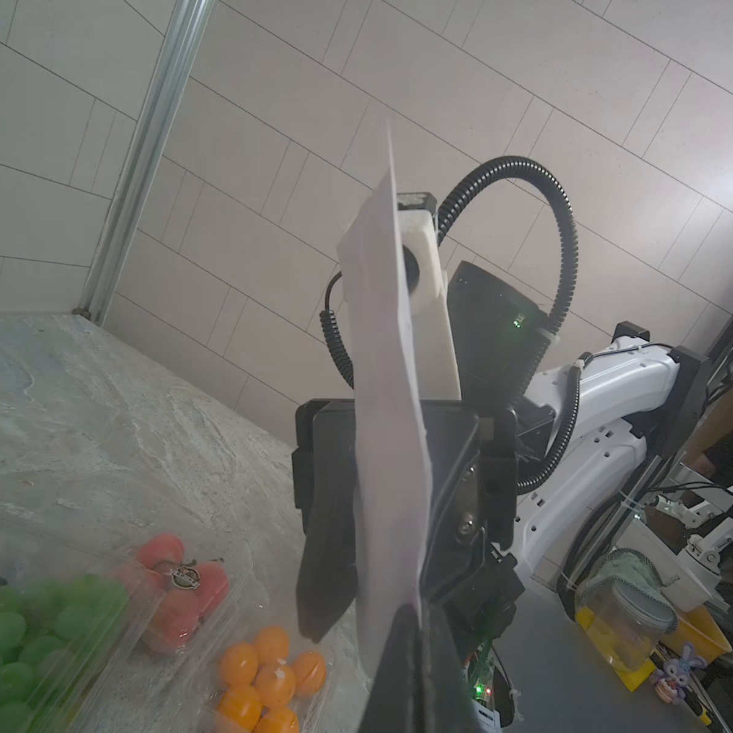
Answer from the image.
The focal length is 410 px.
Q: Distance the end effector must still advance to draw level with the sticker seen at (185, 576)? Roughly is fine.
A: 18 centimetres
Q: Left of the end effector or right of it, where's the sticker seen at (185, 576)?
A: left
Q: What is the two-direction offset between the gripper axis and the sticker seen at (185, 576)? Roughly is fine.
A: left 20 centimetres, down 20 centimetres
